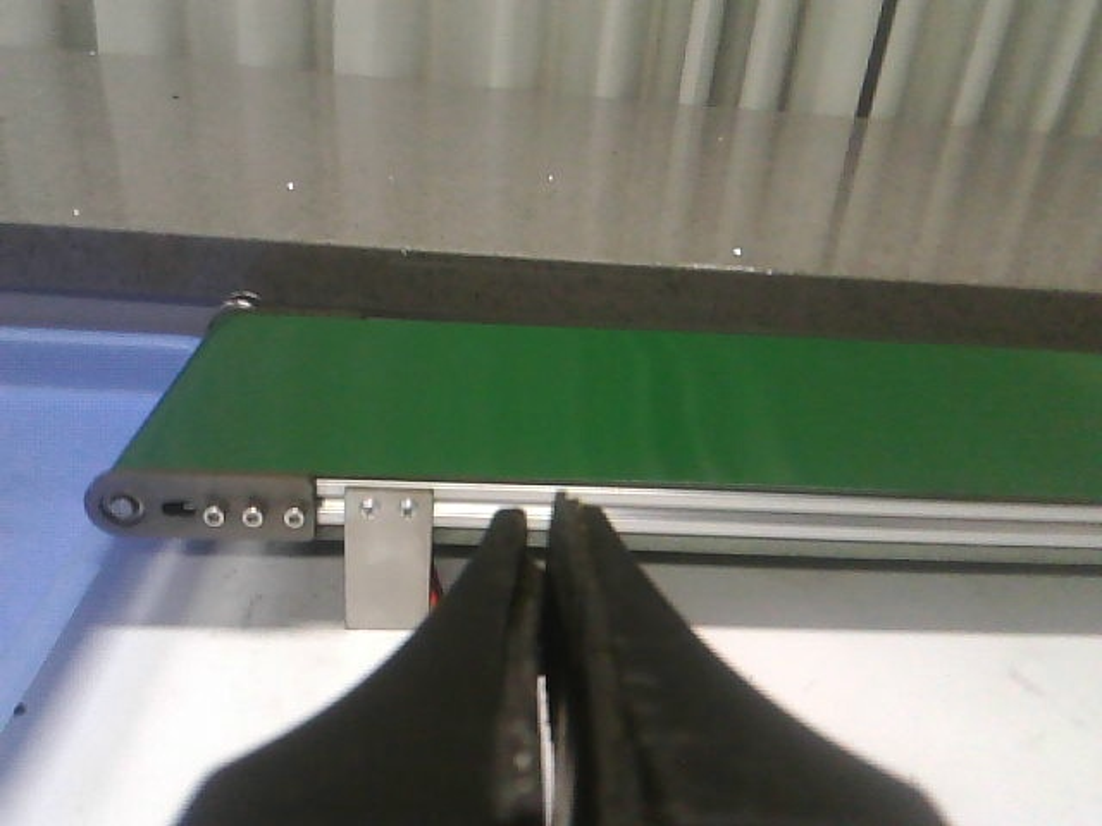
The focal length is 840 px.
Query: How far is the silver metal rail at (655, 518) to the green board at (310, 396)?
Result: 0.160 metres.
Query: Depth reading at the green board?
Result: 0.373 metres.
